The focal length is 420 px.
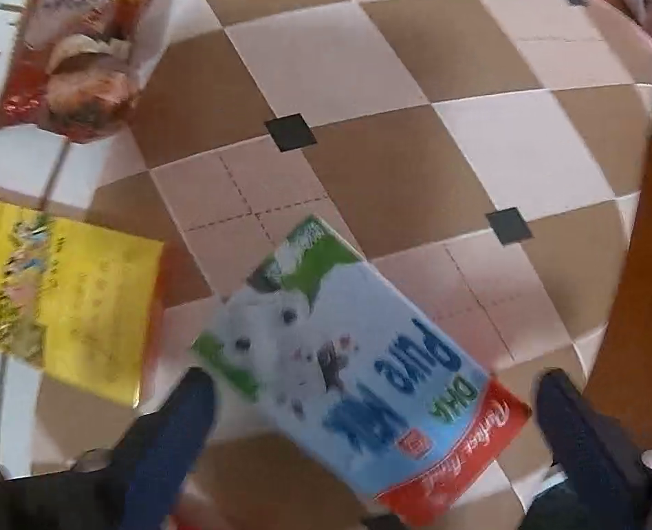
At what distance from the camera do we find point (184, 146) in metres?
0.139

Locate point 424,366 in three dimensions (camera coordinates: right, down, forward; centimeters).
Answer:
(2.5, 2.7, 10.7)

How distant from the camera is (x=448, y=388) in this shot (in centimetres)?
10.6

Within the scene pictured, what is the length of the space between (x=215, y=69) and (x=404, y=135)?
0.073 m

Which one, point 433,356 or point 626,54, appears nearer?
point 433,356

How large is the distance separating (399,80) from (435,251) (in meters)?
0.062

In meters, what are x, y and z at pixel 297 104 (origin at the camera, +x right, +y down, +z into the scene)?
(-0.011, -0.055, 0.139)

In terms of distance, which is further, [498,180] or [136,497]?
[498,180]

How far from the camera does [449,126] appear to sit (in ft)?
0.455

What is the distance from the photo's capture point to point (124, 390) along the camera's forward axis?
12.7cm

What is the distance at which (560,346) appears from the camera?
0.138 m

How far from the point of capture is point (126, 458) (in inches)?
2.79

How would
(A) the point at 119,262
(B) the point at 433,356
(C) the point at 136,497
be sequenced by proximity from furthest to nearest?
(A) the point at 119,262
(B) the point at 433,356
(C) the point at 136,497

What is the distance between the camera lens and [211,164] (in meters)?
0.139

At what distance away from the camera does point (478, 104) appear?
0.455ft

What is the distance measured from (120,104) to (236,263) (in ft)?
0.234

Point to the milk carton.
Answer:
[360,372]

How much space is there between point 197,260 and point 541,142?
0.428 feet
